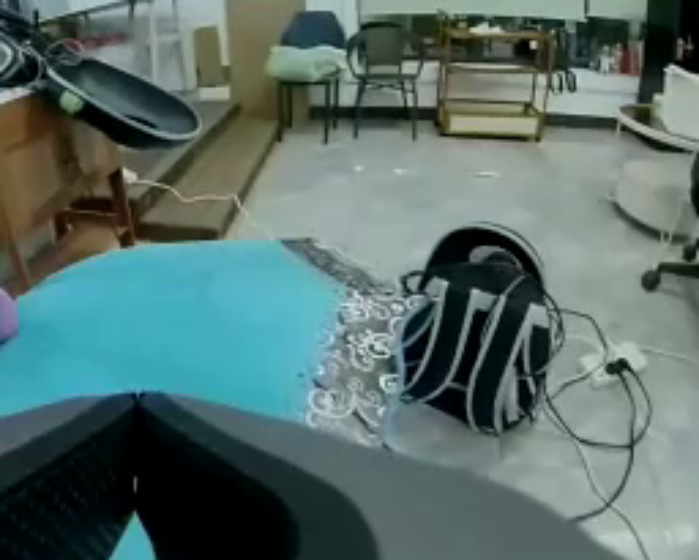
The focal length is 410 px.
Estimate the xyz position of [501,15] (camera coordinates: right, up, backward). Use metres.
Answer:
(1.250, 1.781, -2.853)

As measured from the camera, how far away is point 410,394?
1076 mm

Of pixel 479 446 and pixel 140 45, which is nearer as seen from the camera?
pixel 479 446

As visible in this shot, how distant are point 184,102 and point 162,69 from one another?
188.0cm

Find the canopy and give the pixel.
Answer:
(178,315)

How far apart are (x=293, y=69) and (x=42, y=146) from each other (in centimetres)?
189.5

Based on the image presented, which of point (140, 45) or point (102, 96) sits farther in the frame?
point (140, 45)

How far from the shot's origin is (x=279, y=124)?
262.6 centimetres

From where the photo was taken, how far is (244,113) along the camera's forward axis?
115.43 inches

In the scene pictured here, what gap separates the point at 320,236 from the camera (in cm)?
175.6

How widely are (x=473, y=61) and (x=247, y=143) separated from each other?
1.78 meters

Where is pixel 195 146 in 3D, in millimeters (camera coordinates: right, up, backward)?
(-782, 711, -2037)

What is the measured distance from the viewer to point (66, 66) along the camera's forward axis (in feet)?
2.63

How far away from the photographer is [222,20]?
2.67 m

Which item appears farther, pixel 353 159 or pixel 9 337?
pixel 353 159

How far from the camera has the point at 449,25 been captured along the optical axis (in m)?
2.51

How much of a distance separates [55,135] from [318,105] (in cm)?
246.4

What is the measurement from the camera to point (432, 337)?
0.97 meters
